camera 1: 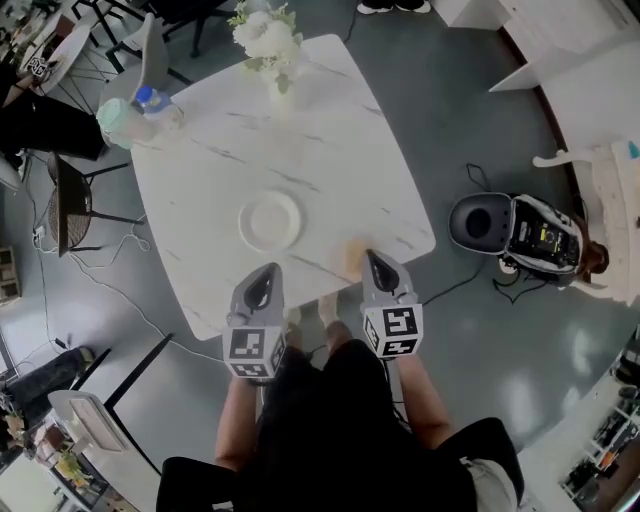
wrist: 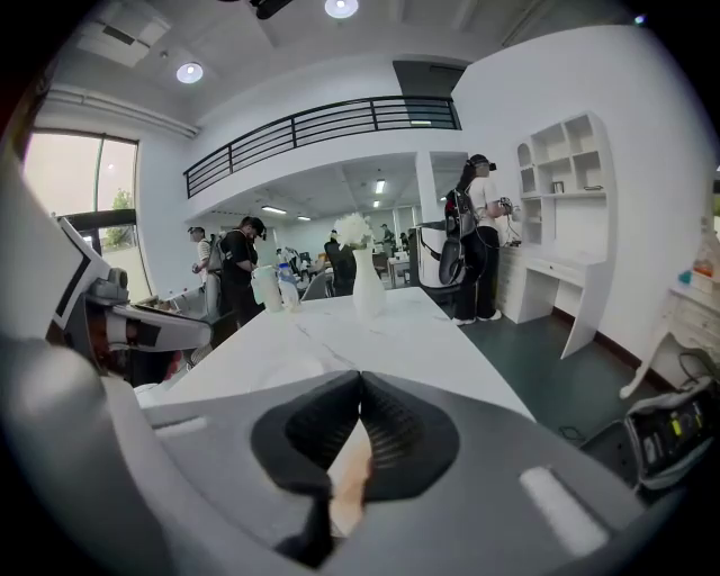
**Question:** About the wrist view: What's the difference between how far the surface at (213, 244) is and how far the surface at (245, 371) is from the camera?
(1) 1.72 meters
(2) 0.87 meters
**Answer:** (2)

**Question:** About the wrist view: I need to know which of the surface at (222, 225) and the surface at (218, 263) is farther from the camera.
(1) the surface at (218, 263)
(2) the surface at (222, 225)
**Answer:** (2)

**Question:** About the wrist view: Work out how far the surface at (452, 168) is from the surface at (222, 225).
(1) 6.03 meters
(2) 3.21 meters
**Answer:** (1)

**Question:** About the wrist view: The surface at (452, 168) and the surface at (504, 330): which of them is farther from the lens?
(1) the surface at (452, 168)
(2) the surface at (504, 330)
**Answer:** (1)

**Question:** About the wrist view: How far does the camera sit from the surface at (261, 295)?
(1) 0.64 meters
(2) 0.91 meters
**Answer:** (1)

